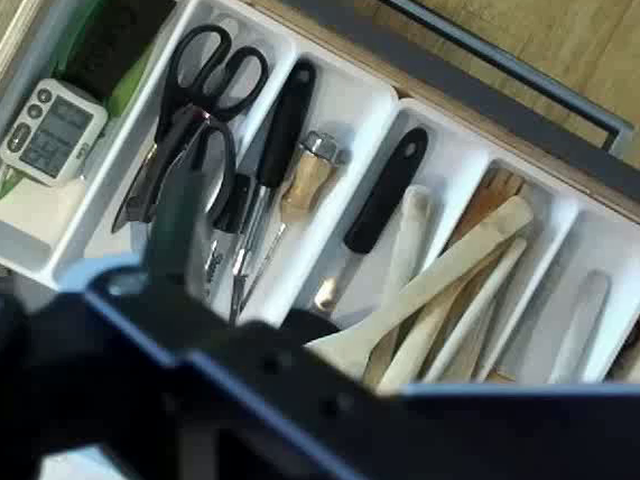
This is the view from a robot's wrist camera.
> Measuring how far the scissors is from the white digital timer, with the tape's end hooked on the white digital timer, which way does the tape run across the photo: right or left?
Right.
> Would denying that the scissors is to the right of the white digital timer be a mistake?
Yes.
